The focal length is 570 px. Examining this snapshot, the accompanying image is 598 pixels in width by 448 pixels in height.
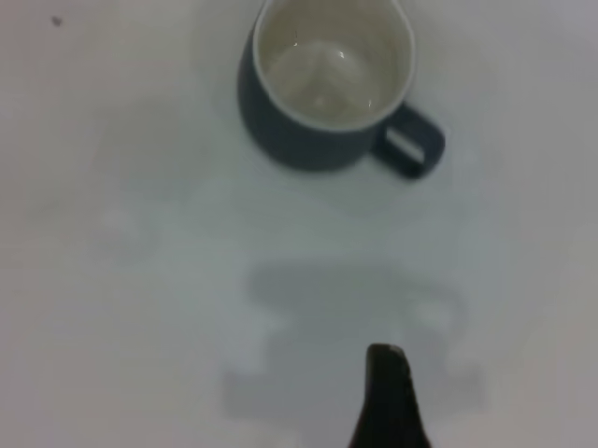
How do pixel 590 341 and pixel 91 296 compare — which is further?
pixel 590 341

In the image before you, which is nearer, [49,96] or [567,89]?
[49,96]

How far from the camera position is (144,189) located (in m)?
0.346

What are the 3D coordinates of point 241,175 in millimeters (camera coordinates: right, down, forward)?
(-33, -34, 355)

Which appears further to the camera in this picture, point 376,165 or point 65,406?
point 376,165

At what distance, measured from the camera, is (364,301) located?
356 mm

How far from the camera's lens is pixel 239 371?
341 mm

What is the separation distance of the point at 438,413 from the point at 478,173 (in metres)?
0.156

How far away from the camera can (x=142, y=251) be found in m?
0.342

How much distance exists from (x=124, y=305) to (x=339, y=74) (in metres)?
0.198

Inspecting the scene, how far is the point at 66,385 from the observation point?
328mm

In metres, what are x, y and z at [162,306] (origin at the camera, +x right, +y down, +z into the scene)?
(-0.079, 0.046, 0.340)

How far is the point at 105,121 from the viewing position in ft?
1.143

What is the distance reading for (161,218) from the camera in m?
0.346

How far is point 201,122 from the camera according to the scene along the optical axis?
1.166 feet

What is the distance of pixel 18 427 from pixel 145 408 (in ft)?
0.229

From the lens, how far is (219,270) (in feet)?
1.137

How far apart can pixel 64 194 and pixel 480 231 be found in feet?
0.854

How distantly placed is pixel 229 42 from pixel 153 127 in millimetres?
73

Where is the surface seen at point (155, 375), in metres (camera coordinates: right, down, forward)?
(-0.081, 0.086, 0.335)

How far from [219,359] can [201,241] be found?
0.072m
